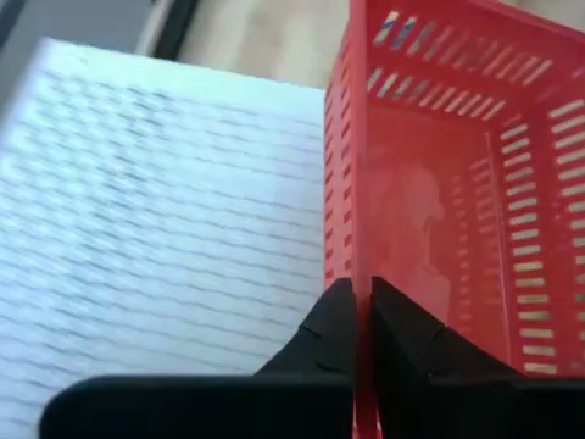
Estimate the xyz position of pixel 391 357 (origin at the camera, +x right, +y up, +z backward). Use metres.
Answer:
(0.019, -0.026, -0.073)

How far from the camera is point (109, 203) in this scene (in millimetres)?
206

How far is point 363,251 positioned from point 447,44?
0.114m

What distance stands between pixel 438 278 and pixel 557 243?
2.14 inches

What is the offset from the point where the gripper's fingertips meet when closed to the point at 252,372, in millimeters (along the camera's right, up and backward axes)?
(-37, -49, -71)

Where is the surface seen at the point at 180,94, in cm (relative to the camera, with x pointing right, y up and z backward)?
(-6.0, 6.8, -22.0)

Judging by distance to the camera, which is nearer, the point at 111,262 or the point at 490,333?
the point at 490,333

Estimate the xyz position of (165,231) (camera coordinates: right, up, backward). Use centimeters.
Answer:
(-6.2, -0.6, -20.0)

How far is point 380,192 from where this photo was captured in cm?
17.6

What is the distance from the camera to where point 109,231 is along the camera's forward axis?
20.2 centimetres

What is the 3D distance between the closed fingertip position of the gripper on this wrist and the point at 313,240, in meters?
0.085

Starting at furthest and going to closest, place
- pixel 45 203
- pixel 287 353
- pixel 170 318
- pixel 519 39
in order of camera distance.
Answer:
1. pixel 45 203
2. pixel 170 318
3. pixel 519 39
4. pixel 287 353

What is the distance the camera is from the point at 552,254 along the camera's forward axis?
0.540 ft

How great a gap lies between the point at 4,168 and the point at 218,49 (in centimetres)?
23.8

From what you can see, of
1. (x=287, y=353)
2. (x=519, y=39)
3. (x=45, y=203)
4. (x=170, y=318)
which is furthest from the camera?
(x=45, y=203)

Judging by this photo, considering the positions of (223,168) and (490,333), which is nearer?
(490,333)

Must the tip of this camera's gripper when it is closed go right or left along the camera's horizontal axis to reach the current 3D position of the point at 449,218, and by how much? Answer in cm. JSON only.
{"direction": "right", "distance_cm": 5.4}

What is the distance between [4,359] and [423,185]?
209 millimetres

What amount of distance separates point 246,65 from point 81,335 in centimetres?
28.6

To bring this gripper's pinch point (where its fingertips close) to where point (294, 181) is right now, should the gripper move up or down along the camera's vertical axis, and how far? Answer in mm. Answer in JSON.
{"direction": "up", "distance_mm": 40}

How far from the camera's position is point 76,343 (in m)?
0.189

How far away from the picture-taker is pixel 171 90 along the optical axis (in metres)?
0.221

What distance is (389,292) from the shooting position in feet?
0.303

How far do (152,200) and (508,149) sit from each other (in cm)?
18.2

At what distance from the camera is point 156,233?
0.656 ft

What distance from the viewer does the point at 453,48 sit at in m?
0.165
